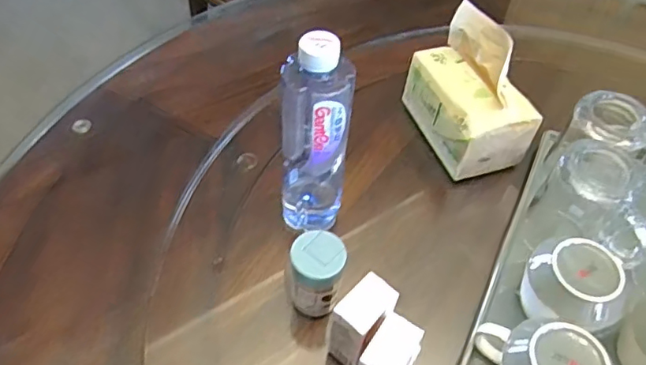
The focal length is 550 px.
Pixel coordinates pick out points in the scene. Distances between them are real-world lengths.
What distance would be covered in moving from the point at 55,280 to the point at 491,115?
20.81 inches

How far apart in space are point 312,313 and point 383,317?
0.327 feet

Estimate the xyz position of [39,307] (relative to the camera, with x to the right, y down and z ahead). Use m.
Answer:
(-0.319, 0.140, 0.609)

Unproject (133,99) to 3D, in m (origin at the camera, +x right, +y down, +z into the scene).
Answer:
(-0.286, -0.124, 0.818)

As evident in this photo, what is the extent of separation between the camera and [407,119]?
0.713m

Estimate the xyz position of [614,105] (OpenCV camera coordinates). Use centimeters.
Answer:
(30.0, -7.9, 56.5)

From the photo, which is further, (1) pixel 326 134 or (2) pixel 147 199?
(2) pixel 147 199

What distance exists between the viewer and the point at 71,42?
1957 millimetres

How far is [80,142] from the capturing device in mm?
766

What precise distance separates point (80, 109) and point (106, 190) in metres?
0.169

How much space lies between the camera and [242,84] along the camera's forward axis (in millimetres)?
857

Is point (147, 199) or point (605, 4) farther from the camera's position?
point (605, 4)

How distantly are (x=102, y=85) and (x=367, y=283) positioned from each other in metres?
0.571

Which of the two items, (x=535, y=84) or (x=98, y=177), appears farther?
(x=535, y=84)

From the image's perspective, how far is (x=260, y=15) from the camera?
3.010 ft

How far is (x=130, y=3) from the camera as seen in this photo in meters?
2.170

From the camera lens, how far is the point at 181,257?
22.64 inches

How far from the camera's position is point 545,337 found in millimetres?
446

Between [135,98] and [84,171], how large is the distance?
0.147m

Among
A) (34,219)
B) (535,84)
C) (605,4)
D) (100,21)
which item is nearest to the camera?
(34,219)

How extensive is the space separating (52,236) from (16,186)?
98mm

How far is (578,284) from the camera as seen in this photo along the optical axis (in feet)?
1.575

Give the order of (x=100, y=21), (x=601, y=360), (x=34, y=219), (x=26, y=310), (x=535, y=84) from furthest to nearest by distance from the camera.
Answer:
(x=100, y=21), (x=535, y=84), (x=34, y=219), (x=26, y=310), (x=601, y=360)
